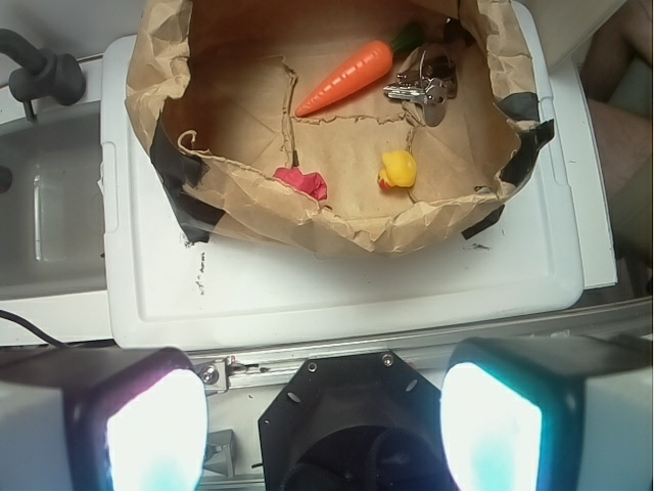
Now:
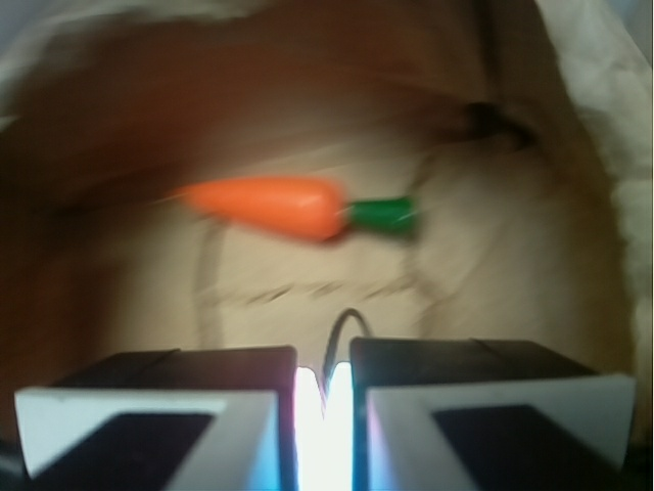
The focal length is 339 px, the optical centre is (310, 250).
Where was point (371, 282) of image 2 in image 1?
[385, 115]
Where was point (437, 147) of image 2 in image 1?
[425, 45]
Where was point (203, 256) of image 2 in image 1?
[288, 95]
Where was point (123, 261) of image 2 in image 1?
[233, 96]
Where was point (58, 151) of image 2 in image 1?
[215, 15]
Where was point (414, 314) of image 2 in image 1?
[407, 132]
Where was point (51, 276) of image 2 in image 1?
[182, 103]
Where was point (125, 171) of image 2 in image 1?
[238, 38]
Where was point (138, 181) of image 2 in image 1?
[245, 47]
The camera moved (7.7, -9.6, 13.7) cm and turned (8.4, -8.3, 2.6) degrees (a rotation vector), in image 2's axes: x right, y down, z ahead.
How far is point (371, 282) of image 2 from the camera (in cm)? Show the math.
In image 1: (385, 115)
Lens distortion: small
Corrected for the turn = (385, 115) rotated by (-8.4, 8.3, -2.6) degrees = (429, 161)
Parallax in y = 161 - 282 = -121 px
Pixels from centre = 161 - 250 = -89 px
Depth = (focal length * move down - pixels from centre * move ahead) / parallax = (339 * (-9.6) - (-89) * 13.7) / (-121) = (-3254.4 - (-1219.3)) / (-121) = -2035.1 / (-121) = 16.8 cm
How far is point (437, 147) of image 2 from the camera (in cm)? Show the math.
In image 1: (425, 45)
Lens distortion: too large to triangulate
Depth ≈ 16.2 cm
